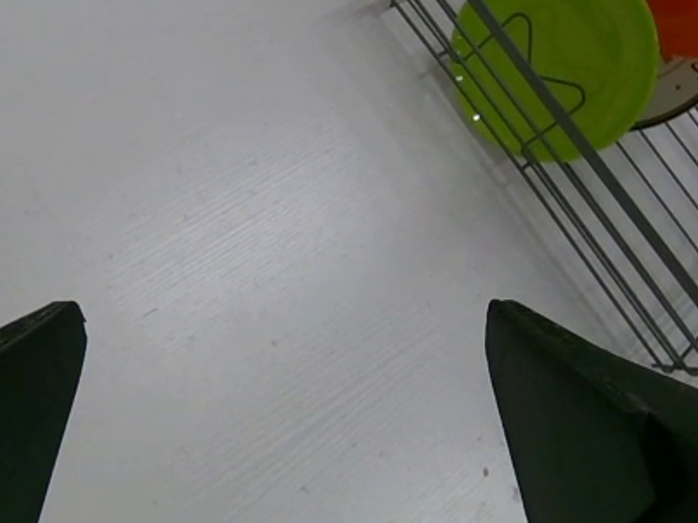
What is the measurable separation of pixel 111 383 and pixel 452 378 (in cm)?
23.2

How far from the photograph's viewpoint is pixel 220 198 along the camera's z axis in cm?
45.5

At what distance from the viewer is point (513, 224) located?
0.538 meters

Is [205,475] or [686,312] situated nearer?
[205,475]

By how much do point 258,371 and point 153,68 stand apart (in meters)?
0.221

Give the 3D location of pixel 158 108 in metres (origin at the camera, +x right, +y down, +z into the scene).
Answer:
(-0.131, -0.105, 0.456)

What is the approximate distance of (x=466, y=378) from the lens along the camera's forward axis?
1.608 feet

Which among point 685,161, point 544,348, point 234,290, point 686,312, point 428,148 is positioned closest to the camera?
point 544,348

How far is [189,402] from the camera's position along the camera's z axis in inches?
16.40

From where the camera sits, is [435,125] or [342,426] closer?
[342,426]

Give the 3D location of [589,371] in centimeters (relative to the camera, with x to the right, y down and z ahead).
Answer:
(3.5, 1.6, 10.2)

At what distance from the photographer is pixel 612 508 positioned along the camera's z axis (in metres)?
0.093

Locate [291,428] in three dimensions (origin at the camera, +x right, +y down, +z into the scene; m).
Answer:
(-0.037, 0.107, 0.435)

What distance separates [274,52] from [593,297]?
313mm

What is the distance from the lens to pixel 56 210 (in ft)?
1.361

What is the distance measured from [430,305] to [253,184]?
15.3cm

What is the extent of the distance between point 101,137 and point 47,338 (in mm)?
340

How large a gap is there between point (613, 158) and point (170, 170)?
0.375 metres

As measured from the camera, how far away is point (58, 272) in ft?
1.333

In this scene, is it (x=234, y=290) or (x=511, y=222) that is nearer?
(x=234, y=290)

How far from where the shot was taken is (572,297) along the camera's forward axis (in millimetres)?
542

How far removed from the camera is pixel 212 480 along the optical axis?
0.410m

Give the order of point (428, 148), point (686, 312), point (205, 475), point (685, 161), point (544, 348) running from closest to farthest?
point (544, 348) < point (205, 475) < point (428, 148) < point (686, 312) < point (685, 161)
